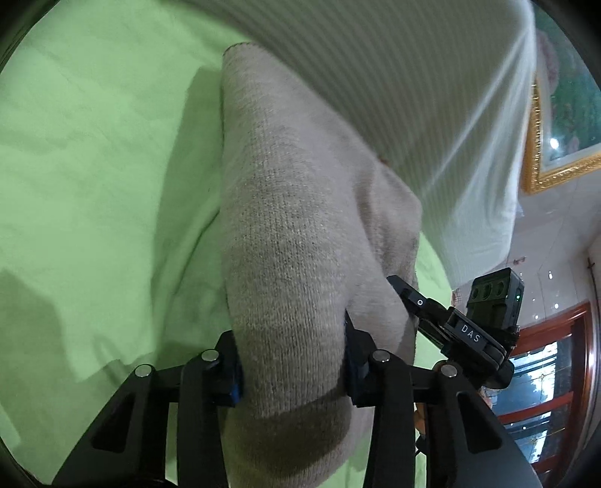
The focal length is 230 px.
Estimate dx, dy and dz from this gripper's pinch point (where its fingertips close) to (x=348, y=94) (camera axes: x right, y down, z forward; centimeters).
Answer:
(4.9, -18.0, 4.6)

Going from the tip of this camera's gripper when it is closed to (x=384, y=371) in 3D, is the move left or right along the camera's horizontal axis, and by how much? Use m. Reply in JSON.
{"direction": "right", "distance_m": 0.030}

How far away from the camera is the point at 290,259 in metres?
0.084

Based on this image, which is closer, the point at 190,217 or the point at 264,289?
the point at 264,289

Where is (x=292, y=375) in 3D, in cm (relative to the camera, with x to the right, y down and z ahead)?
(-0.2, 4.4, 7.3)

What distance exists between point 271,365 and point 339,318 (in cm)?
3.1

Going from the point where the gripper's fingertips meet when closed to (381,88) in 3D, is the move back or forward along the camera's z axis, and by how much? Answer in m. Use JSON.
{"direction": "forward", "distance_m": 0.033}

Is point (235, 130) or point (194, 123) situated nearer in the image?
point (235, 130)

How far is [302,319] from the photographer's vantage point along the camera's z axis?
0.078m

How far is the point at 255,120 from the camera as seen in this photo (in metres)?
0.107

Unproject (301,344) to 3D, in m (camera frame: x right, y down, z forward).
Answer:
(0.002, 0.033, 0.076)

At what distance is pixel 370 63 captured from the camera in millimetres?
143

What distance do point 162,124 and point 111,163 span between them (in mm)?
51

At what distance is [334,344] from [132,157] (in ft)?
0.480

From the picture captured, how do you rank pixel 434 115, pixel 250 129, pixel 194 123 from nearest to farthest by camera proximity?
pixel 250 129
pixel 194 123
pixel 434 115

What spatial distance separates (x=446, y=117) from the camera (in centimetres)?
17.5

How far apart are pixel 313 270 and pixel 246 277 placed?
25mm

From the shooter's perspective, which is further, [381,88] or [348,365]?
[381,88]

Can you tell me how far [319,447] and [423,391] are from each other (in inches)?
1.88

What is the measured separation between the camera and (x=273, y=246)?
0.085 metres

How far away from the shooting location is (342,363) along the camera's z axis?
8.0 centimetres

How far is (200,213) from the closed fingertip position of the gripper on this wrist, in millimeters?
82

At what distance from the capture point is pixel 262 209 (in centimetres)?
9.0

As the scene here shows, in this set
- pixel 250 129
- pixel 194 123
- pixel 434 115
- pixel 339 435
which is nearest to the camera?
pixel 339 435

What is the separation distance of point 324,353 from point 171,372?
0.058 m

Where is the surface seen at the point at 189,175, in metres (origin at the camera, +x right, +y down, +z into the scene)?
(-0.069, -0.048, 0.133)

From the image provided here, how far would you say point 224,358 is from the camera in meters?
0.076
